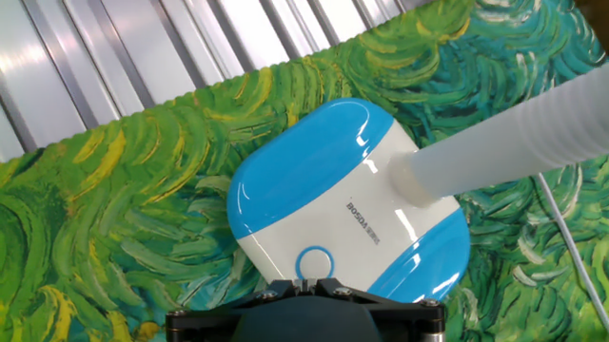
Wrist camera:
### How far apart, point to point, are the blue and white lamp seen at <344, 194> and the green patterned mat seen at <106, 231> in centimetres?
16.1 centimeters

